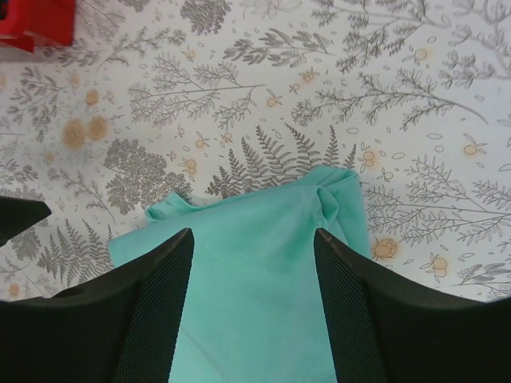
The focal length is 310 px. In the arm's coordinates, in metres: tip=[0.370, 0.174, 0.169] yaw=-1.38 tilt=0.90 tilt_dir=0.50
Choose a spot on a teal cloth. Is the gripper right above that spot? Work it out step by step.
Teal cloth: at (252, 327)
Where the gripper would land: (302, 216)
Gap right in the picture ~ -0.042 m
Gap up in the picture ~ -0.098 m
Picture right, in the arm's axes = (cos(yaw), sin(yaw)) = (cos(-1.38), sin(-1.38)) = (0.190, -0.982)
Picture up, in the arm's axes = (-sin(yaw), cos(yaw)) = (0.982, 0.190)
Move = gap right * picture right + gap up * picture up = -0.042 * (0.190, -0.982) + (-0.098) * (0.982, 0.190) = (-0.104, 0.023) m
New position = tip + move = (0.370, 0.174) + (-0.104, 0.023) = (0.266, 0.197) m
Distance to move = sqrt((-0.104)**2 + 0.023**2) = 0.107 m
Lined up (within 0.02 m)? 0.107 >= 0.02, so no
